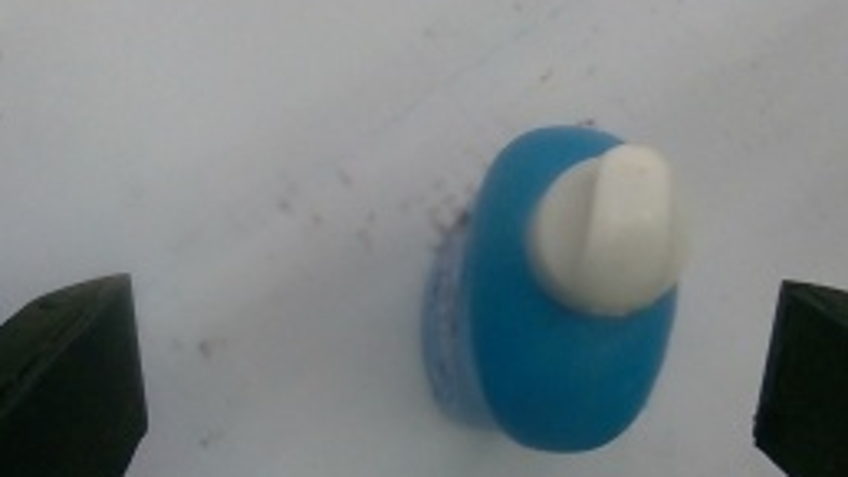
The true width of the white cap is 3.1 cm.
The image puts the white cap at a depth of 14.3 cm.
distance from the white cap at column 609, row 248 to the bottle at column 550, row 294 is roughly 1.9 cm
